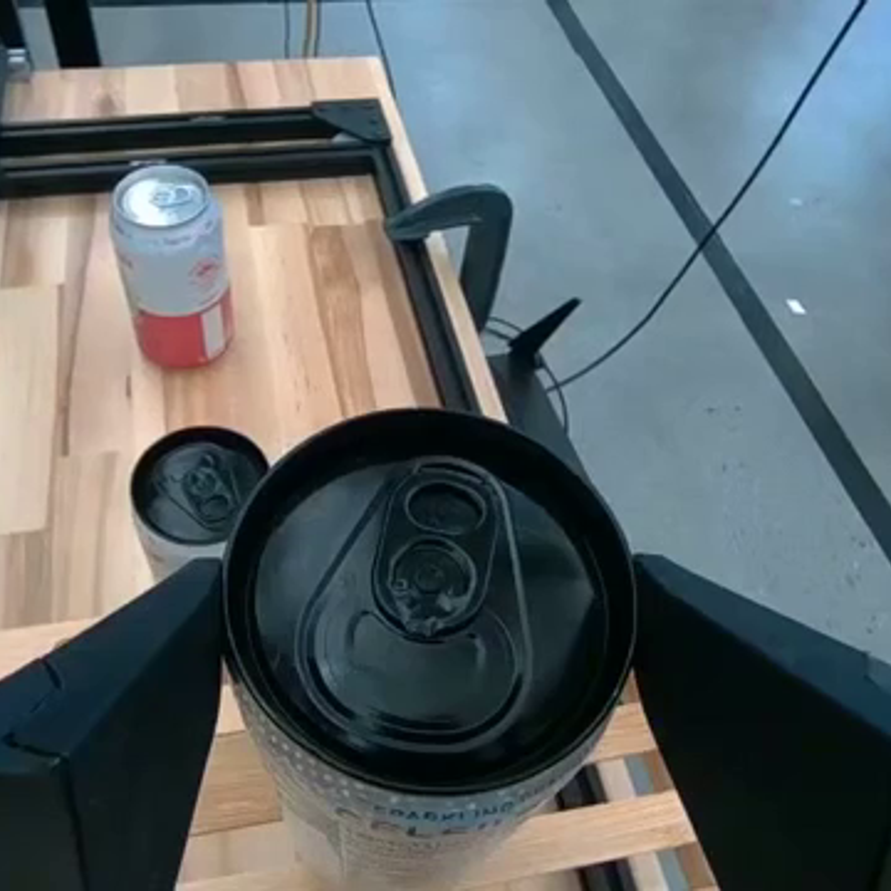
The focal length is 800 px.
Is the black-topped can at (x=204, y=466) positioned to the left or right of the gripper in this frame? Left, as far as I can tell.
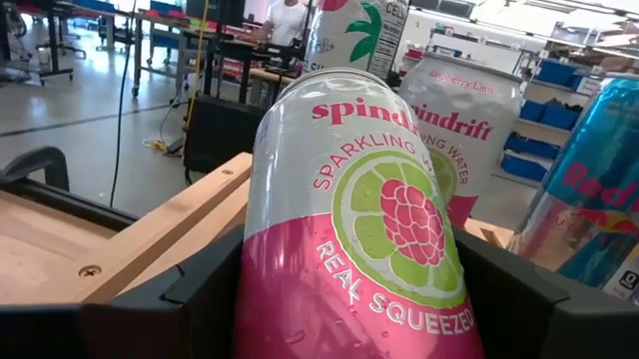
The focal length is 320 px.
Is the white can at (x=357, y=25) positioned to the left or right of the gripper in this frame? Right, as far as I can tell.
